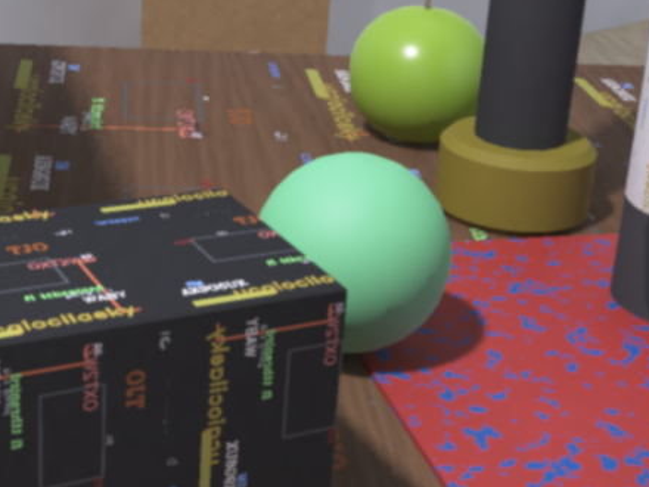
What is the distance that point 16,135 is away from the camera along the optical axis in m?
0.66

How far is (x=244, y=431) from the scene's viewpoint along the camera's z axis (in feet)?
1.09

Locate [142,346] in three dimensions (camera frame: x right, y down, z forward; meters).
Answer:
(-0.041, 0.023, 0.309)

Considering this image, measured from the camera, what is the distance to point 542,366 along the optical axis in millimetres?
469

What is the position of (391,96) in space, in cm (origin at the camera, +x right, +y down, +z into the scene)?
(3.2, -7.0, 65.9)

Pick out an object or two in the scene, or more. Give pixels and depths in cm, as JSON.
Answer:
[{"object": "ball", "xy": [368, 241], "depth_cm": 43.0}]

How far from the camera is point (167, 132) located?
2.228 ft

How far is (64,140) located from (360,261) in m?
0.27

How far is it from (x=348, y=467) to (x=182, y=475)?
0.09m

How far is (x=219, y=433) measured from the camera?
0.33m

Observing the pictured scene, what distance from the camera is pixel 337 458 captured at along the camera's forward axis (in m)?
0.41

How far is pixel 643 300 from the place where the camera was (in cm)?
50.7

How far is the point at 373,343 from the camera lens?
1.470 feet
